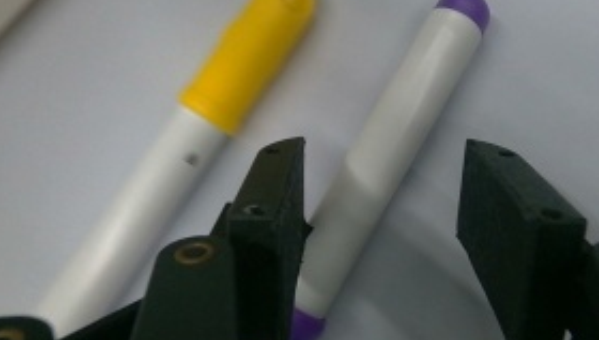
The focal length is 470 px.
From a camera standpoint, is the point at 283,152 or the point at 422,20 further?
the point at 422,20

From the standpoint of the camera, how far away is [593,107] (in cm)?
11.5

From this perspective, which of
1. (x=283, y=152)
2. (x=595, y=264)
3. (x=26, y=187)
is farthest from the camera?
(x=26, y=187)

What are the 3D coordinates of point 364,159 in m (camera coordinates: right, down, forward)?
(0.017, -0.003, 0.118)

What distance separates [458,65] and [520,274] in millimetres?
66

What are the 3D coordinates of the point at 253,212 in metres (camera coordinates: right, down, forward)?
(-0.007, 0.006, 0.073)

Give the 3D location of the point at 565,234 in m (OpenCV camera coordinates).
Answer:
(0.039, 0.009, 0.065)

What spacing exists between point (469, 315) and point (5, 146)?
0.447 feet

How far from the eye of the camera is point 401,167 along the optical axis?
0.387 ft

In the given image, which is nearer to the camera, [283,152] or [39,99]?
[283,152]

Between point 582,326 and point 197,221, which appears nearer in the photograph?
point 582,326

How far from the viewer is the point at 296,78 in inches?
5.08

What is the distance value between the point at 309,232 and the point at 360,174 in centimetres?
1.9

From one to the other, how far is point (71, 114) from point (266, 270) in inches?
3.80

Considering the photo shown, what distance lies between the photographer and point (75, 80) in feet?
0.46

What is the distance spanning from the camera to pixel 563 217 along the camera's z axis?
0.215 feet

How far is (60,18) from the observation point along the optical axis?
0.15 meters

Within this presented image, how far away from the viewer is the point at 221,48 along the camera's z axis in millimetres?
120

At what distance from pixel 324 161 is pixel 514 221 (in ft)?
0.20

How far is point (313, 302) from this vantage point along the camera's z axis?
0.375 ft

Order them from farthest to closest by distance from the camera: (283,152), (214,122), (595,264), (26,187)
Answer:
(26,187) > (214,122) > (283,152) > (595,264)

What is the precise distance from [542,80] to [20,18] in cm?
15.6

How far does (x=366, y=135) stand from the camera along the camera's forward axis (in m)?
0.12
